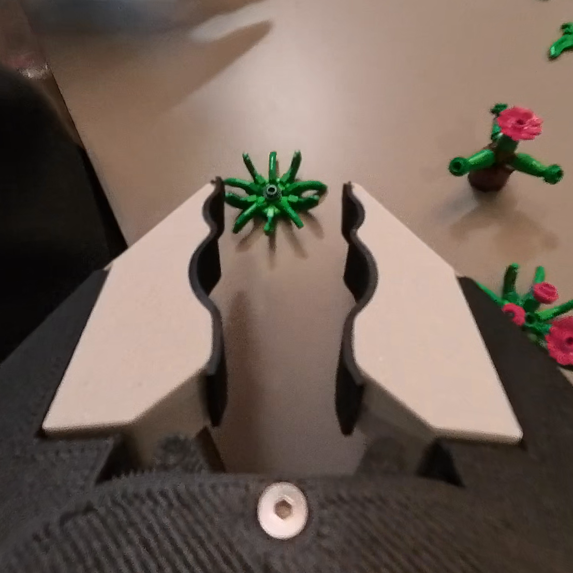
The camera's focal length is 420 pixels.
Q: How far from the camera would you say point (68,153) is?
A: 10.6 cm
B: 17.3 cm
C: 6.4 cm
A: B
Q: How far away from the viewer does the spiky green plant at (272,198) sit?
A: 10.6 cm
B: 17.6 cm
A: B
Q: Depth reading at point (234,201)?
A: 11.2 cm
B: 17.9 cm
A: B
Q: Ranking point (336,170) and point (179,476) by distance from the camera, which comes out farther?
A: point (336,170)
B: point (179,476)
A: A
